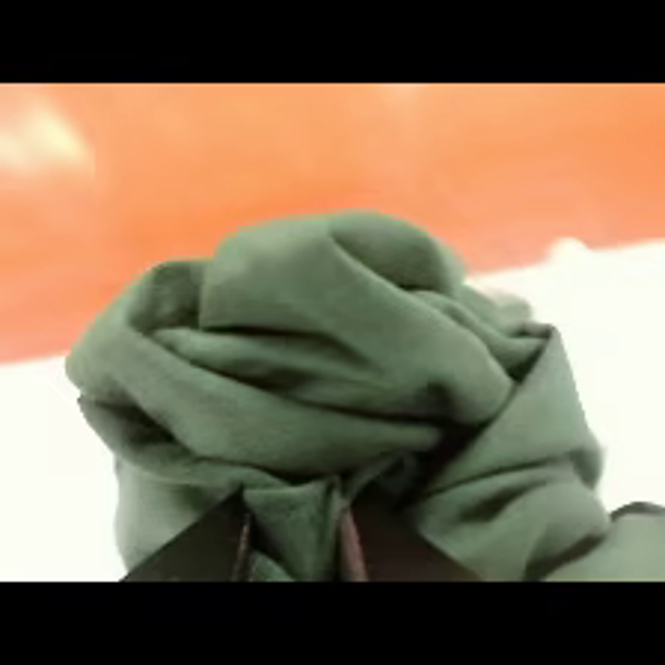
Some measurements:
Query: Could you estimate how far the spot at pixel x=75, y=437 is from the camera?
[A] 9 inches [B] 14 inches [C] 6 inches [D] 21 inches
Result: [D]
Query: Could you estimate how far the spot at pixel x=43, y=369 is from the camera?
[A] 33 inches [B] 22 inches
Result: [B]
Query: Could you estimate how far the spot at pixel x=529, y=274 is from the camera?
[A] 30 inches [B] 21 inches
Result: [B]
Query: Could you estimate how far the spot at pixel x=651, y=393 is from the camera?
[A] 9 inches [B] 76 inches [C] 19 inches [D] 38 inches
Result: [C]
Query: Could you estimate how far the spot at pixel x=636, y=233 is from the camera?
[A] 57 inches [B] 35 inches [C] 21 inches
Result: [C]
